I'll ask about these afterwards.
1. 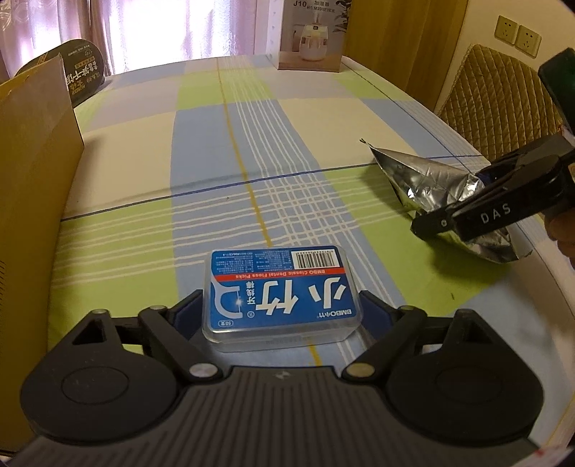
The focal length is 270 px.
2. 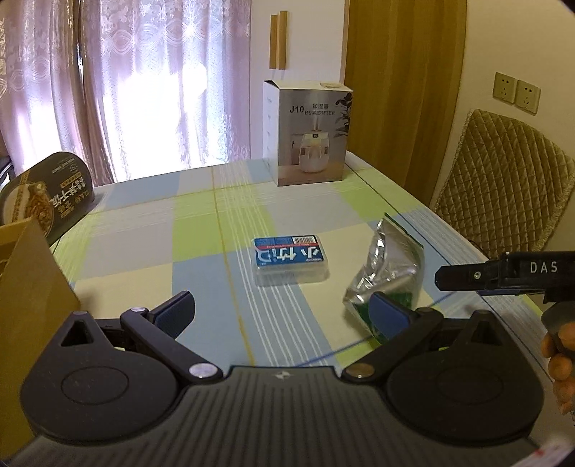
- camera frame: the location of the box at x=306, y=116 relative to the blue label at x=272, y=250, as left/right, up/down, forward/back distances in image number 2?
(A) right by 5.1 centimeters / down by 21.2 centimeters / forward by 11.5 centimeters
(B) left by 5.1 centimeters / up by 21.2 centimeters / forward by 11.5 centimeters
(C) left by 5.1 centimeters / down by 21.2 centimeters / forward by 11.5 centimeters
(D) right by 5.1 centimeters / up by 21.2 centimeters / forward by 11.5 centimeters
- D
